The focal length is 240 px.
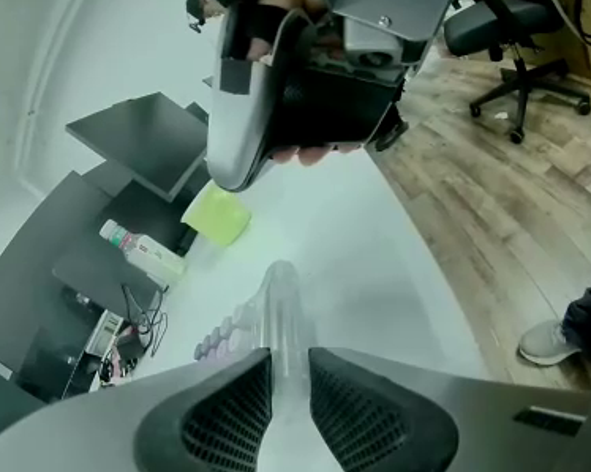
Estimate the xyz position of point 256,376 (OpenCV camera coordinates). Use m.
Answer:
(-0.016, 0.059, 0.090)

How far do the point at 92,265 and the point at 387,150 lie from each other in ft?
5.677

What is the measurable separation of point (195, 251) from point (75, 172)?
1.803 ft

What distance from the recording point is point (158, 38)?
1626mm

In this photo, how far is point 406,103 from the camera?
5.798ft

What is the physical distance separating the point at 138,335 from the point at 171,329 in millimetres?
109

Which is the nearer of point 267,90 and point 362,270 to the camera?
point 267,90

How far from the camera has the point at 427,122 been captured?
1436 millimetres

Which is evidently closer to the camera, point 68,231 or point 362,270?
point 362,270

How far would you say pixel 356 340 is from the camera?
0.135 metres

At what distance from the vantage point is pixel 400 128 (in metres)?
1.535

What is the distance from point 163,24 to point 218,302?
2.624 m

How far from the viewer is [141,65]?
68.71 inches

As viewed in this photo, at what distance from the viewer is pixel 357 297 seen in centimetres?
15.4

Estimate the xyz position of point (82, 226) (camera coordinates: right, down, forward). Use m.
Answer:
(-0.653, -0.027, 0.582)

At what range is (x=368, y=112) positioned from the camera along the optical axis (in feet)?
0.449

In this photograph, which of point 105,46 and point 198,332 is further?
point 105,46
